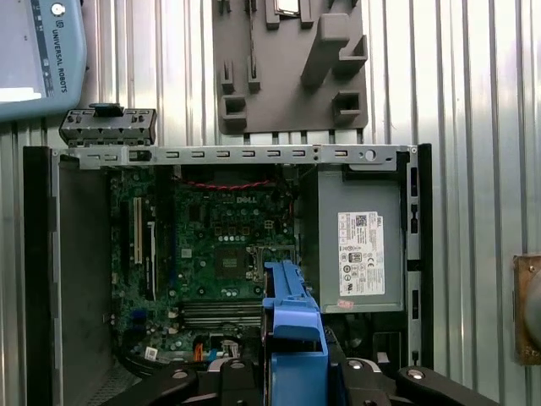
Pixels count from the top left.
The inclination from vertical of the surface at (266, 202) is 88 degrees.
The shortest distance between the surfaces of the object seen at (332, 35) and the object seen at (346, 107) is 22 mm.
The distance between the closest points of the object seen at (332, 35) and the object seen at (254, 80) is 53 mm.
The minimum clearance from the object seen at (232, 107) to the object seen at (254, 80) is 20 mm.
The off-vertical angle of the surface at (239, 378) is 2 degrees.
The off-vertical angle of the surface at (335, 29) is 89 degrees.
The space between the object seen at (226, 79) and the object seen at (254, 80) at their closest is 18 mm.
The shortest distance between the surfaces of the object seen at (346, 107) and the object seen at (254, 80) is 98 mm.
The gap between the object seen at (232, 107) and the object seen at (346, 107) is 116 mm.
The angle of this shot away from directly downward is 2 degrees.
